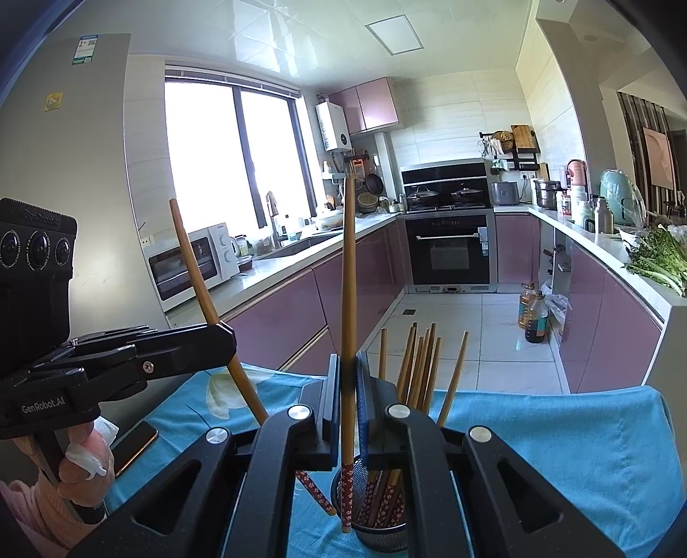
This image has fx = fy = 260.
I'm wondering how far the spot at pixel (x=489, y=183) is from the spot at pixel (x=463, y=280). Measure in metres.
1.033 metres
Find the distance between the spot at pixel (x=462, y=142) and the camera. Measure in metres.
2.177 metres
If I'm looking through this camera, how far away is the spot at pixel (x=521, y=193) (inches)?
80.8 inches
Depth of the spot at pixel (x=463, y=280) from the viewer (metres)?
2.281 metres
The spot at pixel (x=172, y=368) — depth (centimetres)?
8.5 centimetres
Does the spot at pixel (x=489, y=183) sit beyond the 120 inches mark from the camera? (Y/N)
N
